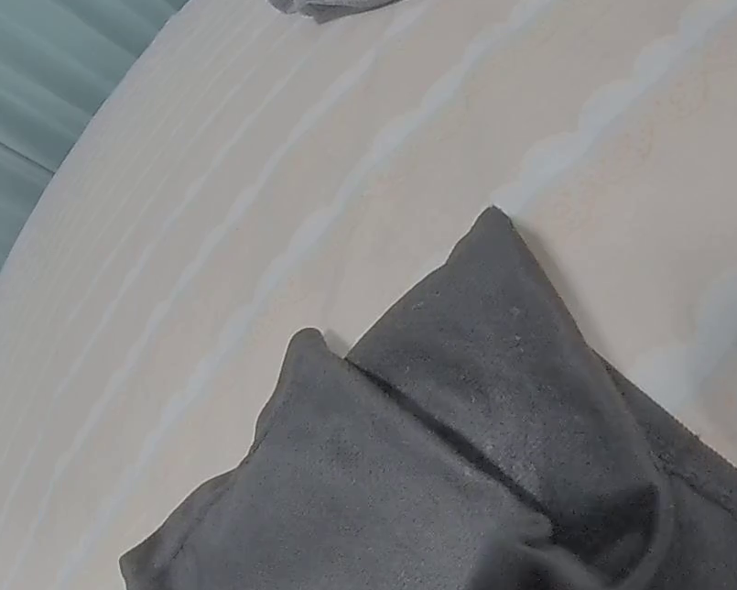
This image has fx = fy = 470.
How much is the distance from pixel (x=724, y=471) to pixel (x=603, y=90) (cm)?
13.3 cm.
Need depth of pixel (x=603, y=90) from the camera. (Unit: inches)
5.9 in.
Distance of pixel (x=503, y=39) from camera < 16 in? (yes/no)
Yes.
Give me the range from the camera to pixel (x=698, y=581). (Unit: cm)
7.3 cm.
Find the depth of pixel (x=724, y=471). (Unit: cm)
8.0 cm.
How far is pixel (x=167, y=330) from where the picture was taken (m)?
0.271 m.
